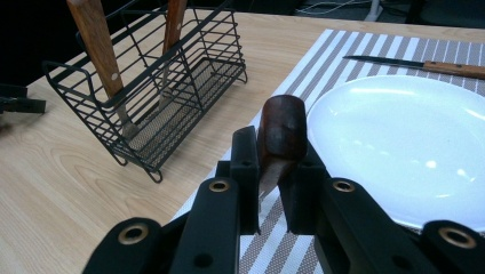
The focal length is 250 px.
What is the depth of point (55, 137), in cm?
38.1
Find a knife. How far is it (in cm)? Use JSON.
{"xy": [442, 65], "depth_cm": 32.4}
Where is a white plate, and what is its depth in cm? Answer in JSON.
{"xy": [396, 126], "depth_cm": 27.8}
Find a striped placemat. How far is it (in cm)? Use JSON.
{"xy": [277, 252], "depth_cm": 21.3}
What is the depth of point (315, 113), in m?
0.294
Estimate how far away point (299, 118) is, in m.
0.077
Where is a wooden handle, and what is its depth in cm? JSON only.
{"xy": [100, 47], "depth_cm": 16.0}
